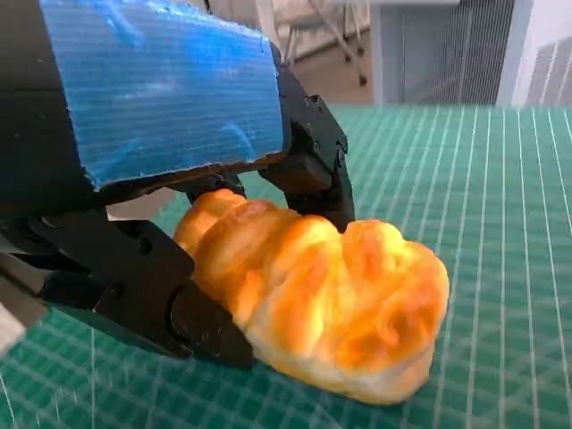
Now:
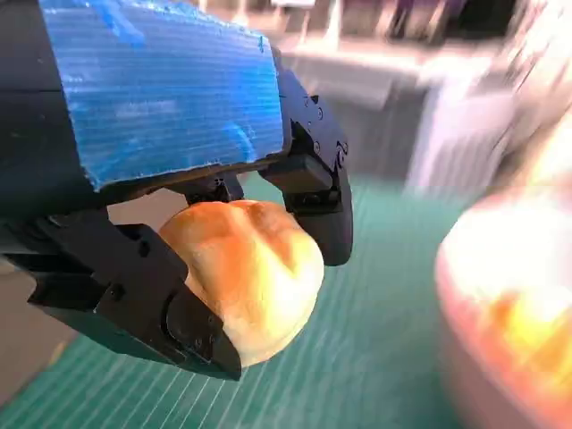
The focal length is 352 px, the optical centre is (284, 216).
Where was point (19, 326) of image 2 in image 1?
out of view
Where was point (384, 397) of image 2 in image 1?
out of view
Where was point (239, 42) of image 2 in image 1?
moved
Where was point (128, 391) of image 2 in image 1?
out of view
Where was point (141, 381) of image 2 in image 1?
out of view
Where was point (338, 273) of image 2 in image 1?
hidden
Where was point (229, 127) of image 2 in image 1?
moved
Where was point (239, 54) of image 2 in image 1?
moved
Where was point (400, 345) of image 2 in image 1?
[506, 416]
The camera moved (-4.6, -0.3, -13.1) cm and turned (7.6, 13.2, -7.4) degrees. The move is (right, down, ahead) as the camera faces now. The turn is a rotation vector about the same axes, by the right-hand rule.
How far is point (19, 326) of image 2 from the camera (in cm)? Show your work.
Match in image 1: out of view, so can't triangulate
Estimated depth ≈ 24.2 cm
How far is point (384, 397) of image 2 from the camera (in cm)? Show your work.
Match in image 1: out of view, so can't triangulate
Estimated depth ≈ 21.2 cm
